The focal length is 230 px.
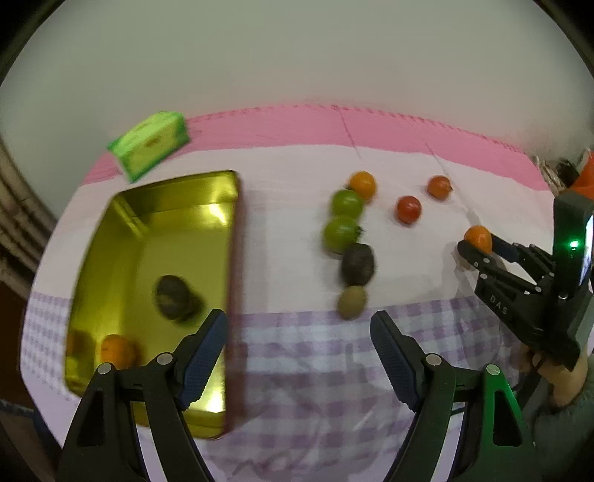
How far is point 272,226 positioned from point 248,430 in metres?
0.195

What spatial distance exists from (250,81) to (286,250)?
354mm

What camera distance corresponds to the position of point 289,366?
0.536 ft

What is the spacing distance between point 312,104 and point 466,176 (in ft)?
1.050

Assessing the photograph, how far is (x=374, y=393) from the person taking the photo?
5.82 inches

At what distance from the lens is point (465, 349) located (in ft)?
0.525

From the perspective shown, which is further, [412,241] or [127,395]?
[412,241]

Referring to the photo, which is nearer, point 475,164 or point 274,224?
point 274,224

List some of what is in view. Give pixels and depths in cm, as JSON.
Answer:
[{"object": "small olive-coloured fruit", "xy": [352, 302], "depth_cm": 17.0}, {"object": "mandarin", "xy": [117, 350], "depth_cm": 13.7}, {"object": "gold tin", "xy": [111, 237], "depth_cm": 20.3}, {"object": "green tissue pack", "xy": [150, 145], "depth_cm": 27.9}, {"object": "dark fruit", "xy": [173, 297], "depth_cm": 16.8}]

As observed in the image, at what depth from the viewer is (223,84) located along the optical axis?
34.0cm

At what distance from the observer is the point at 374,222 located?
0.238 metres

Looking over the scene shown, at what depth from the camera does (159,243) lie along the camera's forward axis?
225mm

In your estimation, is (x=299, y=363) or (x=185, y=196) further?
(x=185, y=196)

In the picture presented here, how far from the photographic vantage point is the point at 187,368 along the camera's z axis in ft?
0.220

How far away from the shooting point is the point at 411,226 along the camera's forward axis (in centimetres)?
23.6

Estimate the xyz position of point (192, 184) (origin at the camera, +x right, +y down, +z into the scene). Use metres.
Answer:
(-0.115, -0.072, 0.222)

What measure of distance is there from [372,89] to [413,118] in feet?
0.364

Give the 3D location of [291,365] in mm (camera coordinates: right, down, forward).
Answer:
(-5, 91, 164)
